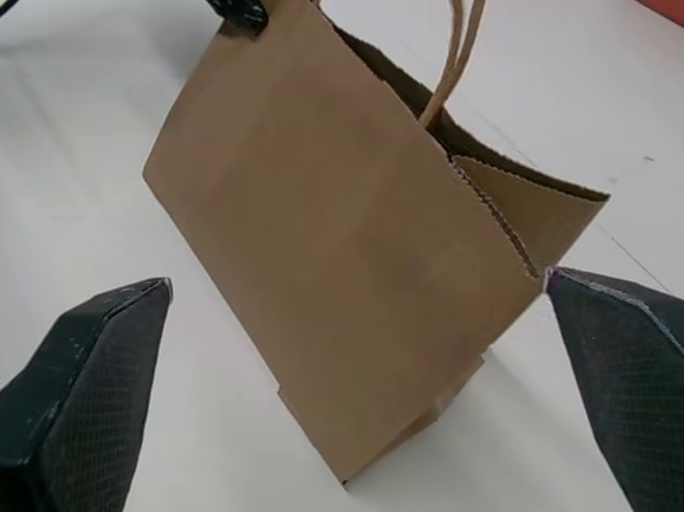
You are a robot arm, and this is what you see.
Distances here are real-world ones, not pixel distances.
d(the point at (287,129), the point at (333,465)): 14.6 cm
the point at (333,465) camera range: 24.0 cm
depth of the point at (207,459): 23.4 cm
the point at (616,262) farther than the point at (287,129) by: 13.0 cm
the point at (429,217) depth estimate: 18.6 cm
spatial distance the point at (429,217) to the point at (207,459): 14.2 cm
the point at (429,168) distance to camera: 18.4 cm
